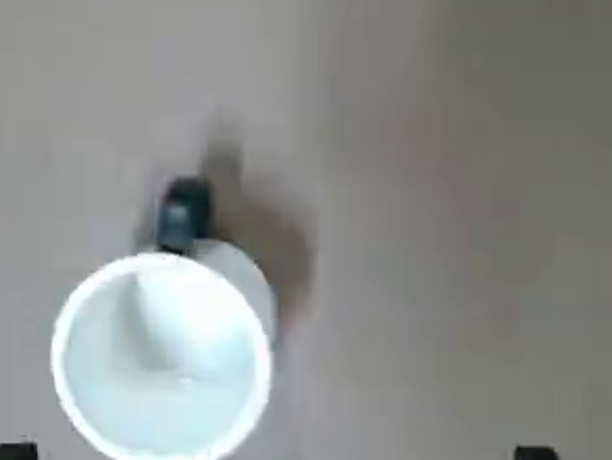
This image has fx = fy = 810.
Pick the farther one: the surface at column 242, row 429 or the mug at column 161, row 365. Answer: mug at column 161, row 365
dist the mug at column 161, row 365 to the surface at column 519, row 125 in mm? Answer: 227
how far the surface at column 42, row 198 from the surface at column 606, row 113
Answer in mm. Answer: 296
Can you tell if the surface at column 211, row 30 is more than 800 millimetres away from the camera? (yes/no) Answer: No.
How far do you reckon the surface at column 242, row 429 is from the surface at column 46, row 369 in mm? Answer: 138
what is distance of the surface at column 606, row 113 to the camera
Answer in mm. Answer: 407
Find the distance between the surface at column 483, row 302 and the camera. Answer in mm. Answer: 425
